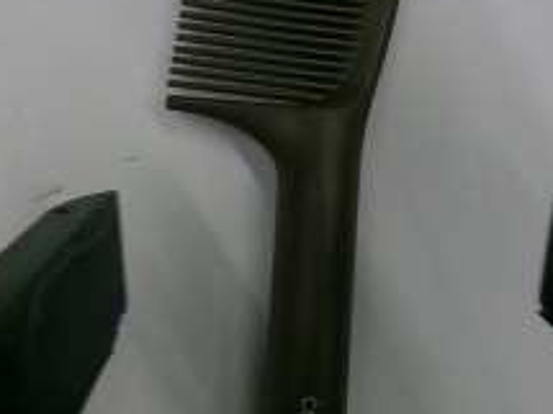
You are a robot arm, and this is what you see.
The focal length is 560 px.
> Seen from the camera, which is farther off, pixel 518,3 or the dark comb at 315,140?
pixel 518,3
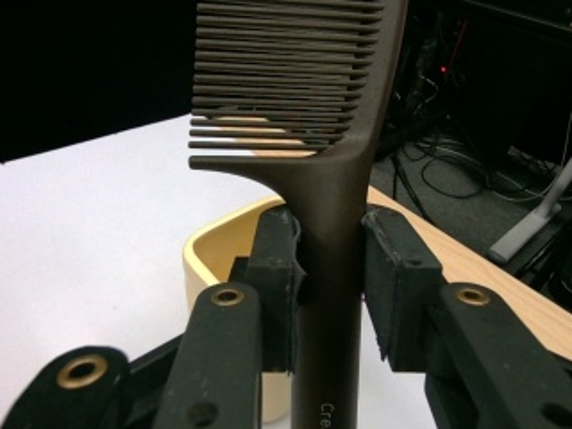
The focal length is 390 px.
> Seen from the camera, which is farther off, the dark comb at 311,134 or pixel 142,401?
the dark comb at 311,134
